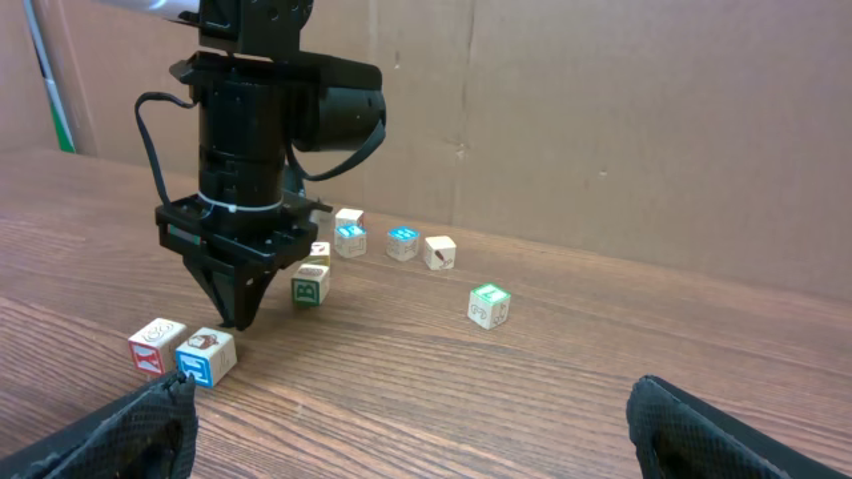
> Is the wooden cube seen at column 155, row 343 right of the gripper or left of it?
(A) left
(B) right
A
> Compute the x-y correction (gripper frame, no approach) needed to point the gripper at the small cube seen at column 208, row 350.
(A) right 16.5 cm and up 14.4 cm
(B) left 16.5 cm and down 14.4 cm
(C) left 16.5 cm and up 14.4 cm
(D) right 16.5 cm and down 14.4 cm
B
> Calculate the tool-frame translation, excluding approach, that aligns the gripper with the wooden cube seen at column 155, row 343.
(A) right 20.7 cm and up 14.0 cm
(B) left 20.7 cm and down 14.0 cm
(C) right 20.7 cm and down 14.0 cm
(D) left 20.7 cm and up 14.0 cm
B
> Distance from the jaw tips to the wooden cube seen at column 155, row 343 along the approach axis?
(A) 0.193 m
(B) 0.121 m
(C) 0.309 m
A
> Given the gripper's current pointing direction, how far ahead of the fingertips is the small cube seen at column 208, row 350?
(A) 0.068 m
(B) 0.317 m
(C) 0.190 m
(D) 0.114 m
C
